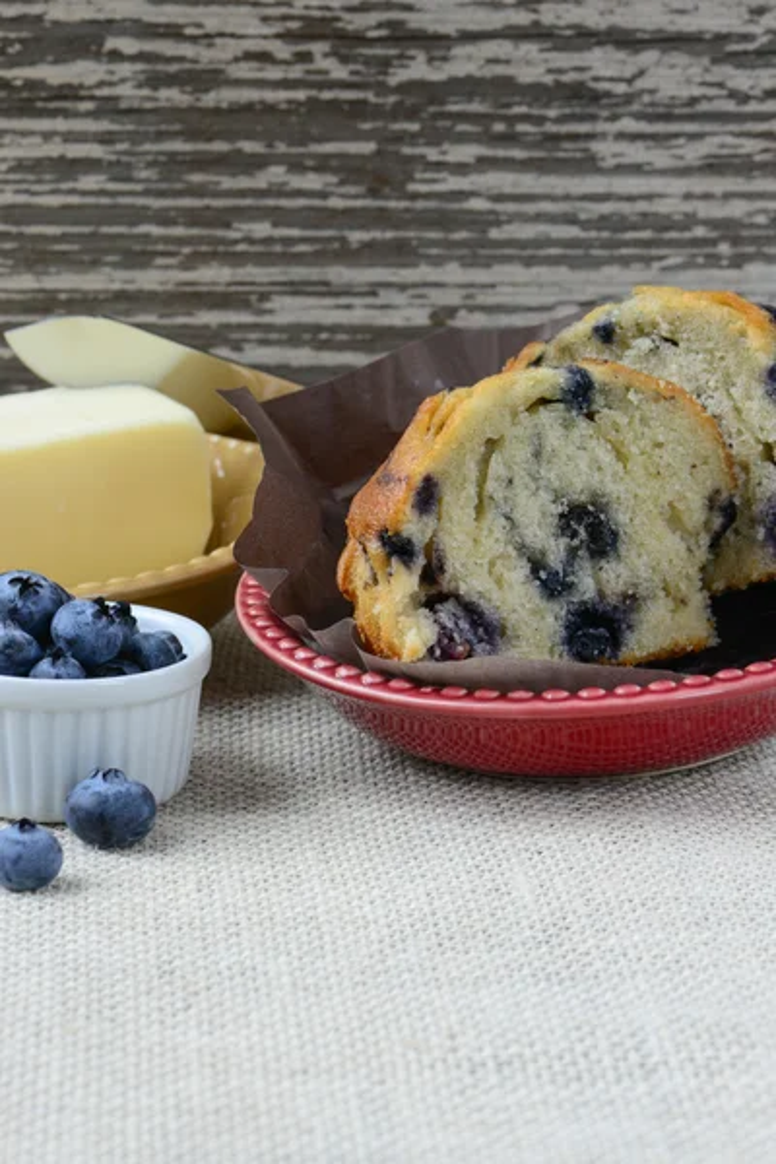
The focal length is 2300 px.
What's the camera's distance to the blueberry @ (109,809)?
A. 22.1 cm
B. 43.0 cm
C. 83.7 cm
D. 11.3 cm
Answer:
B. 43.0 cm
open gripper how much for the blueberry @ (109,809)?
Answer:
1.7 cm
How wide is the blueberry muffin @ (544,520) from the gripper's point of view?
A. 15.9 cm
B. 31.0 cm
C. 8.1 cm
Answer:
C. 8.1 cm
From this vantage point, how far off is the blueberry muffin @ (544,520)?
A. 12.5 cm
B. 24.0 cm
C. 88.4 cm
D. 46.1 cm
Answer:
D. 46.1 cm
